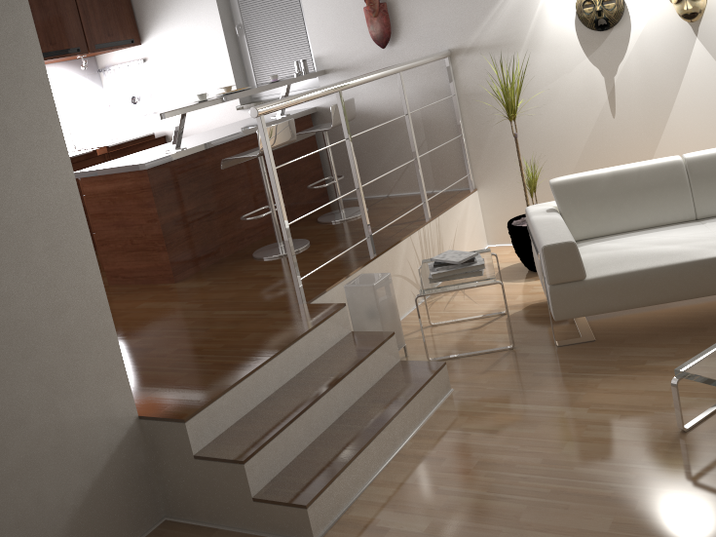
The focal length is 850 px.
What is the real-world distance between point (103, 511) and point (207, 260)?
8.31 ft

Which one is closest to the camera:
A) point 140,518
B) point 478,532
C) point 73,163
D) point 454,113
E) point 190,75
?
point 478,532

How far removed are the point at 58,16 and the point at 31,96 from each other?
13.4 feet

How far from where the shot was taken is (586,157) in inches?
228

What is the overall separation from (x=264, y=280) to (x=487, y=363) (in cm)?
145

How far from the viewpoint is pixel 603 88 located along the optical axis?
5.57m

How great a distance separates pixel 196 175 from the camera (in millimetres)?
5636

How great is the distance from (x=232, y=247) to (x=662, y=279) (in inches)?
117

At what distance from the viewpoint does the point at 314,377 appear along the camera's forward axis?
3907 millimetres

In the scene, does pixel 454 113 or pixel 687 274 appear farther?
pixel 454 113

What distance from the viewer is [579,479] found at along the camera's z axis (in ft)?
10.7

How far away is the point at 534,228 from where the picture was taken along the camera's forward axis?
4.48m

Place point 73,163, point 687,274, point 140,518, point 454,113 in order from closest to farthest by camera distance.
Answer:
point 140,518
point 687,274
point 454,113
point 73,163

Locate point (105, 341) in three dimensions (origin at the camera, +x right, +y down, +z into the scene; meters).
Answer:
(-0.98, 0.28, 3.38)

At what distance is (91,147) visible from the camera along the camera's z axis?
25.2ft

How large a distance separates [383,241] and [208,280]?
43.8 inches

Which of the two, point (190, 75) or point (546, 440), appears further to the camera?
point (190, 75)

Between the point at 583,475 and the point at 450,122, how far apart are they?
137 inches

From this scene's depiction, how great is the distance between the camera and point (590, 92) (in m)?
5.62

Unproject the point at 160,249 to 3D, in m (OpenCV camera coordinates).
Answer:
(-1.25, -0.13, 5.43)

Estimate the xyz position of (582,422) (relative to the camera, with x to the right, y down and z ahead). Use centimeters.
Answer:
(93, 63, 363)

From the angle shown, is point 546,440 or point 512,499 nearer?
point 512,499

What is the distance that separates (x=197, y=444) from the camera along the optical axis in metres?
3.44
